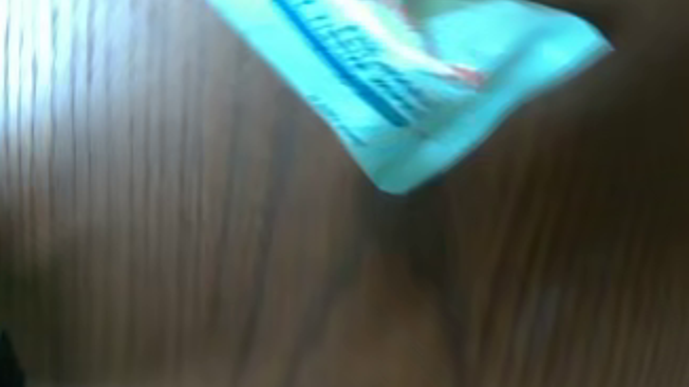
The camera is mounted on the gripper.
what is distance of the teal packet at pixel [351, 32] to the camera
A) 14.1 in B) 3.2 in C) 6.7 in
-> C) 6.7 in
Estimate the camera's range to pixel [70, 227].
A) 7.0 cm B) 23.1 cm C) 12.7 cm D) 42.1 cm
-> B) 23.1 cm
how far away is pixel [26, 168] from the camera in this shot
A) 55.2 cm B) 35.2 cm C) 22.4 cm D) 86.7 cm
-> C) 22.4 cm
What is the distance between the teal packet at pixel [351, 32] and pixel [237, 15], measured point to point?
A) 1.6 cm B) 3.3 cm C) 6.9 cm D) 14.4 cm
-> B) 3.3 cm
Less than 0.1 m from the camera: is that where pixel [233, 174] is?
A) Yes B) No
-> B) No
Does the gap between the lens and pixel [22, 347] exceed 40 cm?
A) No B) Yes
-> A) No
